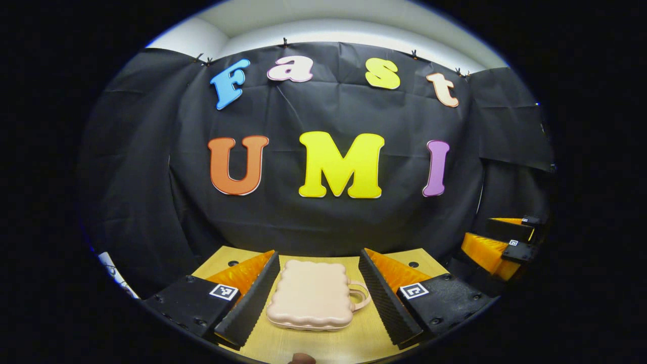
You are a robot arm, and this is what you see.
The point at <234, 196> has a depth from the camera of 60.9 centimetres.
Going straight from the point at <346, 204> to the point at <435, 108> covers 67.3 centimetres.
The depth of the point at <196, 146> is 56.2 centimetres.
The real-world distance between the point at <241, 163> and the point at <234, 196> is approximately 16.4 centimetres.
The z-distance from the camera to the point at <435, 108> is 54.3 centimetres.
From the viewpoint of this photo, the point at <241, 163> is 59.3 centimetres away.
The point at <346, 204> lies at roughly 60.1 centimetres from the camera.
